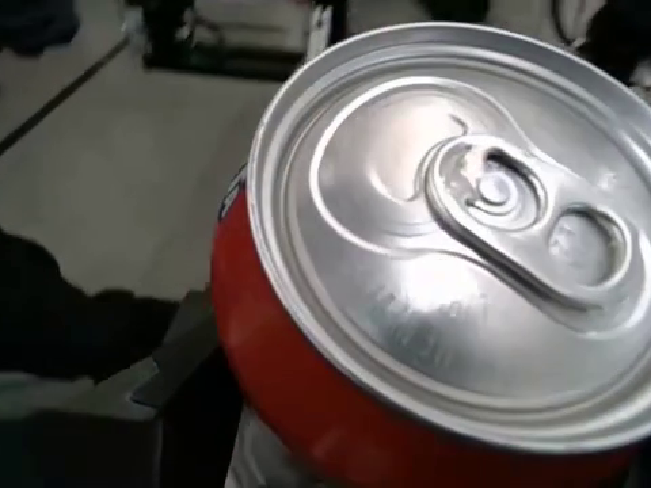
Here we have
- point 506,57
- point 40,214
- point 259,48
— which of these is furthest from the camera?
point 40,214

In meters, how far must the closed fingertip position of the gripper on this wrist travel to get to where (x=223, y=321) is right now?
0.047

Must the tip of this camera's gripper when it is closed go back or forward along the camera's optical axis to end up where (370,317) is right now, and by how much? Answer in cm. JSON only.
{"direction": "back", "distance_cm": 4.8}

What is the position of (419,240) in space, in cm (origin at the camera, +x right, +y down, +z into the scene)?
(1.4, -0.1, 6.6)

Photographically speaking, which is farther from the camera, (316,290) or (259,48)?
(259,48)

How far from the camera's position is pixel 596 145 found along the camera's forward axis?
7.5 centimetres

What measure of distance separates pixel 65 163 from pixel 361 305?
1977mm

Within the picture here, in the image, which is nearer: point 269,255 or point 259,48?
point 269,255

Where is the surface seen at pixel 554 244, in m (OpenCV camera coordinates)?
(0.035, 0.000, 0.067)

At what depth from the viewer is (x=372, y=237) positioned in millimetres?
65

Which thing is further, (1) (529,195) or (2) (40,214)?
(2) (40,214)

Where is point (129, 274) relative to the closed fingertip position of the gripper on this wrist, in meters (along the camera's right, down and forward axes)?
(-0.608, 0.074, 1.232)

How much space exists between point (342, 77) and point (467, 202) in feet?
0.098

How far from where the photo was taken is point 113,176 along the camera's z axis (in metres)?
1.664

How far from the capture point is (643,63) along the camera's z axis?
1.692ft

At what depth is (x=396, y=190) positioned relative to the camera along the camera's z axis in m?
0.068

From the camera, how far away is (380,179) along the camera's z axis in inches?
2.71

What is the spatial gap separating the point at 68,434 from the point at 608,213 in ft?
0.258

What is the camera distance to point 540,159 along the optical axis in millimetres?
72

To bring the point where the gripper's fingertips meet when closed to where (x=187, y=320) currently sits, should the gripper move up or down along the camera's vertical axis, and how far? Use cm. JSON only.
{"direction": "down", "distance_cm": 3.3}

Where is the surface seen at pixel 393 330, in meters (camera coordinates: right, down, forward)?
(0.010, 0.012, 0.061)

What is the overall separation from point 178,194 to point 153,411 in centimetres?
162.6

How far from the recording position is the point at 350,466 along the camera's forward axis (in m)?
0.062

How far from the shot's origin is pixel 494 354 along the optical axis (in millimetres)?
61

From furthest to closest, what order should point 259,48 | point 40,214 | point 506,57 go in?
point 40,214 > point 259,48 > point 506,57
